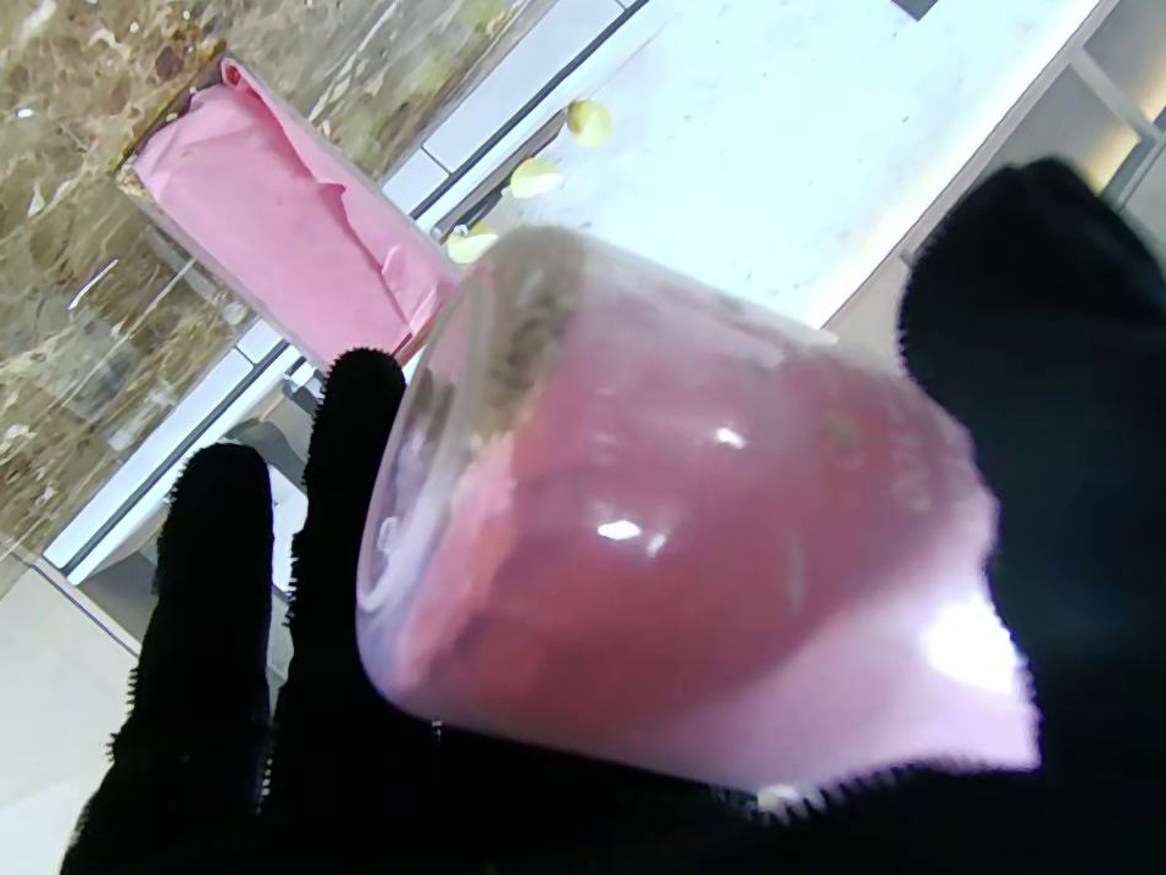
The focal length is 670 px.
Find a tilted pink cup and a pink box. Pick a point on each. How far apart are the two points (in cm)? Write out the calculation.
Tilted pink cup: at (660, 538), depth ≈ 6.9 cm
Pink box: at (294, 249), depth ≈ 21.2 cm
Gap across the image ≈ 11.0 cm
Depth gap = 21.2 − 6.9 = 14.3 cm
Straight-line distance = √(gap across the image² + depth gap²) = √(11.0² + 14.3²) = 18.0 cm
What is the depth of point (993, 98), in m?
0.66
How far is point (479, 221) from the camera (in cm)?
60.0
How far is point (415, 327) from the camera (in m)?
0.21
